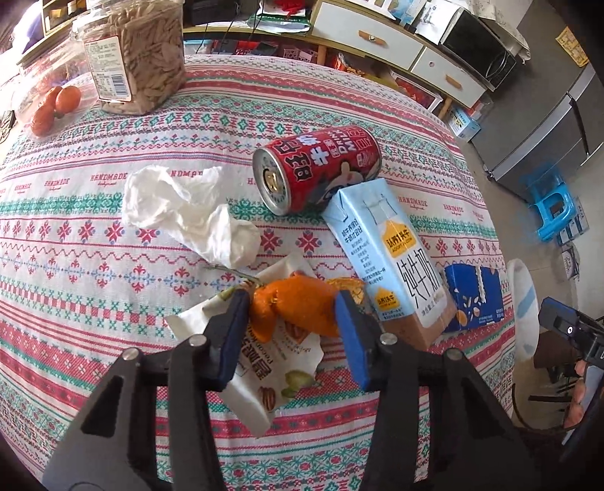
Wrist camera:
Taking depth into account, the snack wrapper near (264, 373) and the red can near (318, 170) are 4.7 inches apart.
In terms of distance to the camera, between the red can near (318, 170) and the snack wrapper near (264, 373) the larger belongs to the red can.
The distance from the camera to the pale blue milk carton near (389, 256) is 5.1 inches.
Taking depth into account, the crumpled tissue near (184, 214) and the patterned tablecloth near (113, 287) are 2.9 inches apart.
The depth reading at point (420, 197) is 8.5 inches.
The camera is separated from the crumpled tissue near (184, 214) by 4.5 inches.
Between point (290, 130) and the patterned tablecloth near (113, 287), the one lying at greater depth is point (290, 130).
